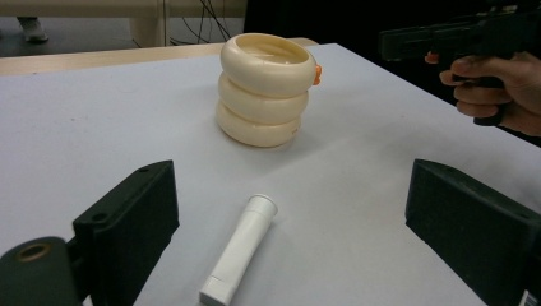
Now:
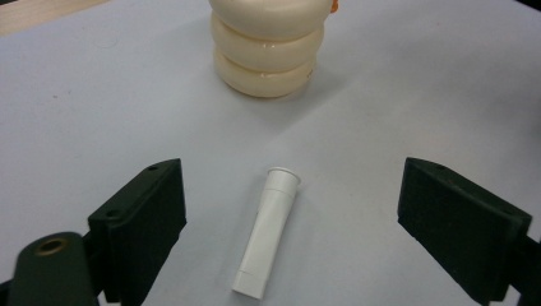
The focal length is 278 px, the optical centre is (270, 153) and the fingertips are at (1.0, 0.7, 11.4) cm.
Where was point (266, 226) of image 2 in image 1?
[242, 241]
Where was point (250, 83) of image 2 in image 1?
[244, 131]
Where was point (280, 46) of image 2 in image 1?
[271, 102]
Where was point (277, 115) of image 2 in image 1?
[264, 161]
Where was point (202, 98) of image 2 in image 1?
[200, 140]
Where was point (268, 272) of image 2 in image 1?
[237, 281]
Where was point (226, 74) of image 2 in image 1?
[224, 123]
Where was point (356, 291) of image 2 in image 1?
out of view
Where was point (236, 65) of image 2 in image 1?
[234, 114]
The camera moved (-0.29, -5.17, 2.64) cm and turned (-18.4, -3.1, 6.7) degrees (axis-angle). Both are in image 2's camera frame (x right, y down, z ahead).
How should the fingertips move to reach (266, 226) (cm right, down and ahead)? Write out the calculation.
Match in image 1: (242, 241)
Lens distortion: small
Corrected for the turn = (242, 241) rotated by (18.4, 3.1, -6.7) degrees = (263, 151)
Disparity in y = 151 - 226 = -75 px
Pixels from centre = 151 - 153 = -2 px
Depth = (focal length × move down - pixels from centre × move ahead) / disparity = (278 × (-5.17) - (-2) × 2.64) / (-75) = (-1437.26 - (-5.28)) / (-75) = -1431.98 / (-75) = 19.1 cm
Right of the camera = (x - centre x) × depth / focal length = (266 - 270) × 19.1 / 278 = -0.3 cm
Down from the camera = (y - centre y) × depth / focal length = (226 - 153) × 19.1 / 278 = 5.0 cm
From the fingertips = (right, down, depth) - fingertips = (-0.3, 5.0, 19.1) - (1.0, 0.7, 11.4) = (-1.3, 4.3, 7.7) cm
Between the fingers? no
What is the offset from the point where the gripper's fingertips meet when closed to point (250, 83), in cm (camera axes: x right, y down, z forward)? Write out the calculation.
Match in image 1: (244, 131)
Lens distortion: small
Corrected for the turn = (244, 131) rotated by (18.4, 3.1, -6.7) degrees = (250, 39)
Disparity in y = 39 - 83 = -44 px
Pixels from centre = 39 - 153 = -114 px
Depth = (focal length × move down - pixels from centre × move ahead) / disparity = (278 × (-5.17) - (-114) × 2.64) / (-44) = (-1437.26 - (-300.96)) / (-44) = -1136.3 / (-44) = 25.8 cm
Right of the camera = (x - centre x) × depth / focal length = (250 - 270) × 25.8 / 278 = -1.9 cm
Down from the camera = (y - centre y) × depth / focal length = (83 - 153) × 25.8 / 278 = -6.5 cm
From the fingertips = (right, down, depth) - fingertips = (-1.9, -6.5, 25.8) - (1.0, 0.7, 11.4) = (-2.9, -7.2, 14.4) cm
Between the fingers? no
